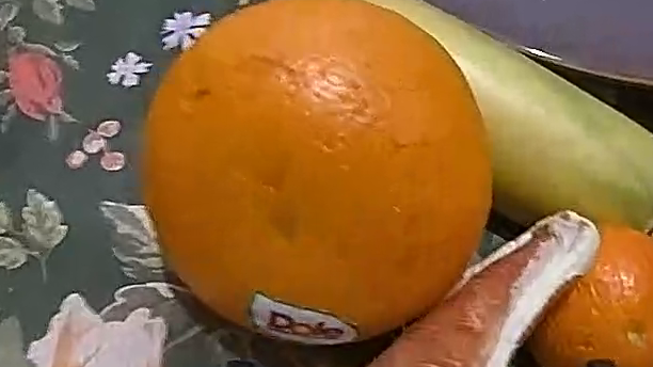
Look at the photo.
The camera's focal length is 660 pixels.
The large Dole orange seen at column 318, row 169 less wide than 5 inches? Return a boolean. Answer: True
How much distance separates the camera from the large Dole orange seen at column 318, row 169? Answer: Roughly 4.0 inches
